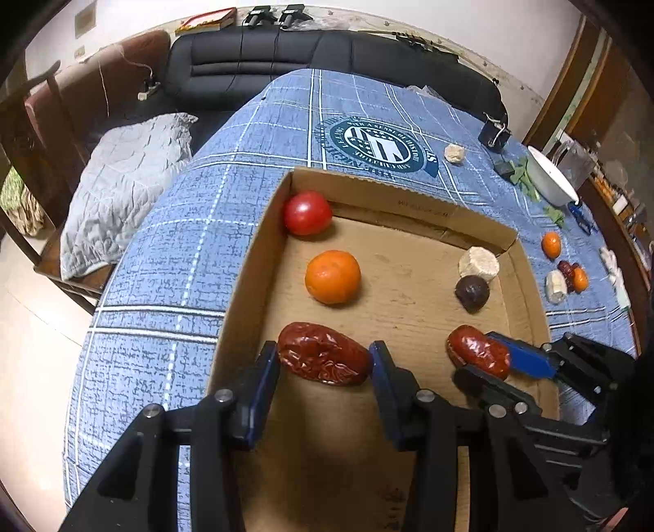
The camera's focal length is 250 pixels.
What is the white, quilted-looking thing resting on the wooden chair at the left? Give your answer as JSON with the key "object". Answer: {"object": "cushion"}
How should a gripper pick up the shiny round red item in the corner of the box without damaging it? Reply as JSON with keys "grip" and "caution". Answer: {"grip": "close slowly around its sides with light, even pressure", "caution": "squeezing too hard could split the skin or make it slip away"}
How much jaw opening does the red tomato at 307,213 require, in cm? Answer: 3.2 centimeters
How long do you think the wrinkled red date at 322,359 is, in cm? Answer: 4.3 centimeters
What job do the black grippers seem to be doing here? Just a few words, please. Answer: Picking up or sorting small food items
